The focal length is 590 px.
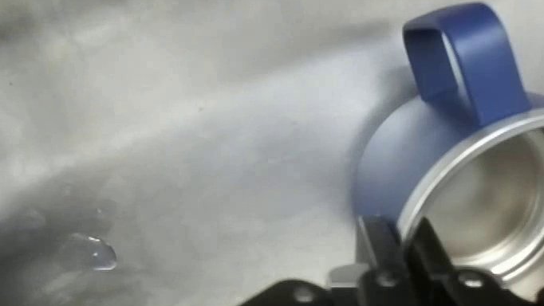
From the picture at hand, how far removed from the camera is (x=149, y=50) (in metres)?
0.227

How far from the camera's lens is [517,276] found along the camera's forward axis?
21.3cm

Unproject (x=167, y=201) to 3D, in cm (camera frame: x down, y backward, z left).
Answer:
(2.0, -23.9, 4.2)

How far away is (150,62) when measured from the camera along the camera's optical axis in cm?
22.8

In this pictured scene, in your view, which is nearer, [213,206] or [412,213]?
[412,213]

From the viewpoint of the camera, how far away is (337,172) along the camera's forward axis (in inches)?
9.57

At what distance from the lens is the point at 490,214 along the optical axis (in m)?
0.216

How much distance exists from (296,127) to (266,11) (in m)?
0.047

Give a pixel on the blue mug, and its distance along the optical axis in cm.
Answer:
[542, 175], 20.5 cm

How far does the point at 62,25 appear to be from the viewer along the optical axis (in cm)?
22.2

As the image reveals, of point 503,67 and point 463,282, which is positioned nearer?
point 463,282

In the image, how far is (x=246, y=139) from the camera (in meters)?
0.237

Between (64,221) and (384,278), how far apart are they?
15.5 centimetres

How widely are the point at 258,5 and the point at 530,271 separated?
142mm

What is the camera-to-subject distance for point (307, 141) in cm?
23.9

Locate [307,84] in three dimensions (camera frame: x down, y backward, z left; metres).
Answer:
(-0.027, -0.235, -0.014)

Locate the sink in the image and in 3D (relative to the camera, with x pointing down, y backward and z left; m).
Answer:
(166, 135), at (-0.007, -0.234, 0.042)

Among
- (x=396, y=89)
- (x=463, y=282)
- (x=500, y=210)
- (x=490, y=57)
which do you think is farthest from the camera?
(x=396, y=89)

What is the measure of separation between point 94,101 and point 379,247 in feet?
0.439
